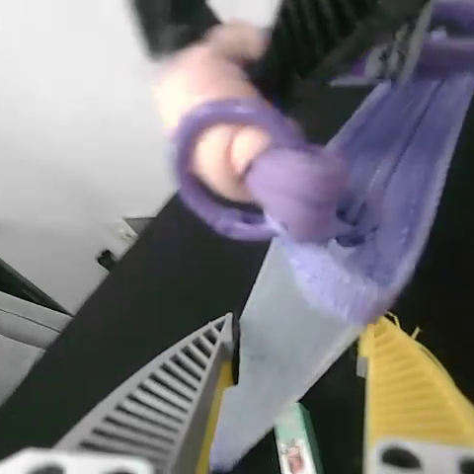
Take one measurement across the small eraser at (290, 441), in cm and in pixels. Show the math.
Actual size: about 2.2 cm
Edge pixels: (276, 444), (314, 437)
Size in pixels = sqrt((314 - 276)^2 + (444 - 437)^2) = 39 px
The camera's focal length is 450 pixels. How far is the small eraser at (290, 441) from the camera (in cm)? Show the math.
Depth = focal length * actual size / size in pixels = 450 * 2.2 / 39 = 25.4 cm
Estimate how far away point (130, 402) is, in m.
0.089
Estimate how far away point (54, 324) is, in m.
0.645
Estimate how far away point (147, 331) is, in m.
0.402
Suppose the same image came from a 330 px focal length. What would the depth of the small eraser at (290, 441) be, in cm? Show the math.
Depth = focal length * actual size / size in pixels = 330 * 2.2 / 39 = 18.6 cm
